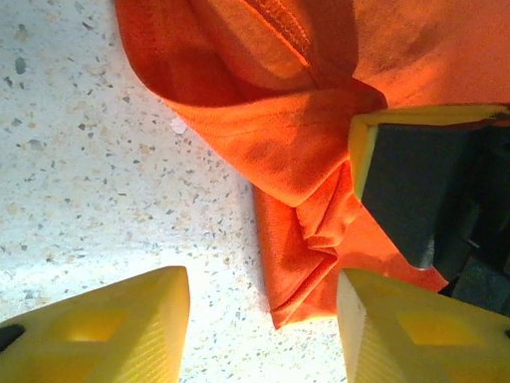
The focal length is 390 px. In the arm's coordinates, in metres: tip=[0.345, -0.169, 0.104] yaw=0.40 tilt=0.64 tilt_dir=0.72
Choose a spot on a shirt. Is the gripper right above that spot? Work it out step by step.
Shirt: pixel (386, 7)
Spot straight below the gripper: (140, 178)
Gap right in the image ≈ 0.145 m
Gap up in the image ≈ 0.073 m
Image right, in the arm's axes = (cos(yaw), sin(yaw)) = (cos(0.40), sin(0.40)) = (0.921, 0.389)
Image up, in the arm's axes = (-sin(yaw), cos(yaw)) = (-0.389, 0.921)
Move = gap right × image right + gap up × image up = 0.145 × (0.921, 0.389) + 0.073 × (-0.389, 0.921) = (0.105, 0.124) m
Target = tip + move = (0.345, -0.169) + (0.105, 0.124) = (0.450, -0.045) m
Distance to move = √(0.105² + 0.124²) = 0.162 m
Lined up (within 0.02 m)? 0.162 ≥ 0.02, so no
